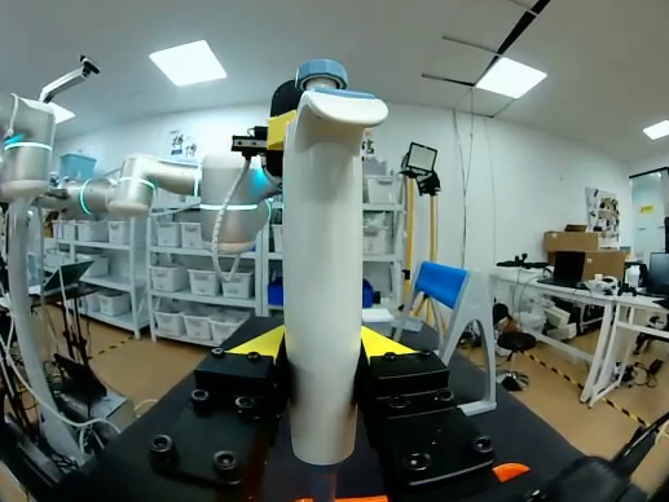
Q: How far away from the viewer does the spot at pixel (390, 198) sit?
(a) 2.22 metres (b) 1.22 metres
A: (a) 2.22 metres
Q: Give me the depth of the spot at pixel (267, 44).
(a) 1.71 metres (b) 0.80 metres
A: (a) 1.71 metres
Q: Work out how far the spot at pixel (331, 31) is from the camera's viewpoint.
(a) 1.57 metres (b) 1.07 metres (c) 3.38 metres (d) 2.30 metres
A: (a) 1.57 metres
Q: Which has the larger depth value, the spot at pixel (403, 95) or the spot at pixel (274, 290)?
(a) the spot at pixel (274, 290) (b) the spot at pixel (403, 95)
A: (b) the spot at pixel (403, 95)
